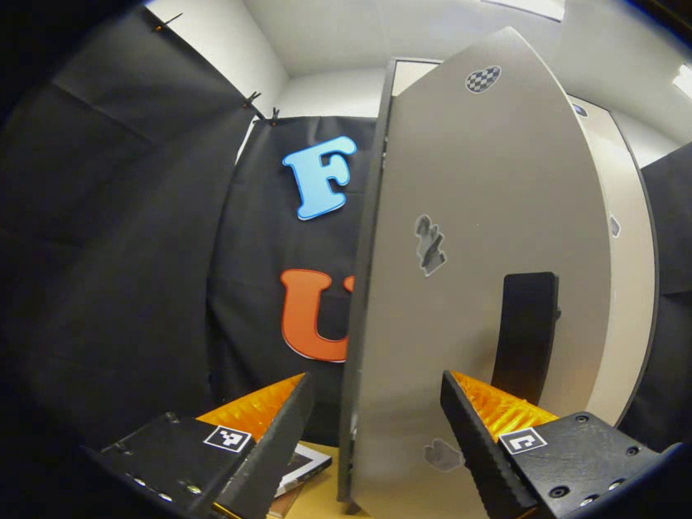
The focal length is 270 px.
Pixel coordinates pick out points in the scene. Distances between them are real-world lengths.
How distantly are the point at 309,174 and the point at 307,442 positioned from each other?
1009 mm

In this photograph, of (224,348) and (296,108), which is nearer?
(224,348)

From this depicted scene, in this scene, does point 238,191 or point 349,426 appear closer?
point 349,426

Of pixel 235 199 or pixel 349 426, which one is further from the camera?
pixel 235 199

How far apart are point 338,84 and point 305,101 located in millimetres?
251

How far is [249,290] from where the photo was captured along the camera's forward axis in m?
0.753

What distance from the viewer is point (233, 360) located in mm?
740

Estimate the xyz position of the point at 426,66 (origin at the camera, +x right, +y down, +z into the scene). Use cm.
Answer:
(11.9, -37.5, 32.1)

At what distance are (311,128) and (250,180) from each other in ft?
0.968

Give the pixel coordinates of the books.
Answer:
(302, 466)

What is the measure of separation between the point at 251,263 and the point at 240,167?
0.377 meters

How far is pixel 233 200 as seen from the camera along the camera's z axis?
2.603 feet

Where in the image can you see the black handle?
(526, 336)

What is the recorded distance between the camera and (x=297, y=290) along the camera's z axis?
74.2 cm

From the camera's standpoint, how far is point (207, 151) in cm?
68.3

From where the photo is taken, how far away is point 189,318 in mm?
660

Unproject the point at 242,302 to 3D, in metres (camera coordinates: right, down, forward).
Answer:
(-0.313, 0.144, 0.748)

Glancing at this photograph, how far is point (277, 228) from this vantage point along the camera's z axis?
77.9 centimetres

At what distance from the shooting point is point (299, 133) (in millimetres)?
834
